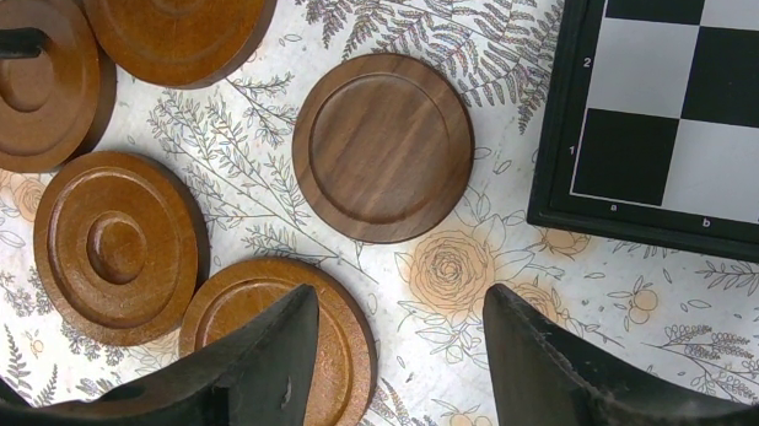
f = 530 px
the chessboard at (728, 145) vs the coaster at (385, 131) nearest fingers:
The coaster.
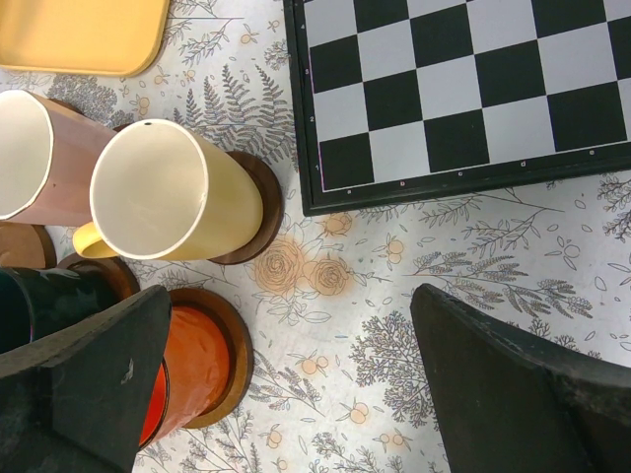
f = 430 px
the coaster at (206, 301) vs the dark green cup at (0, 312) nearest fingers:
The coaster.
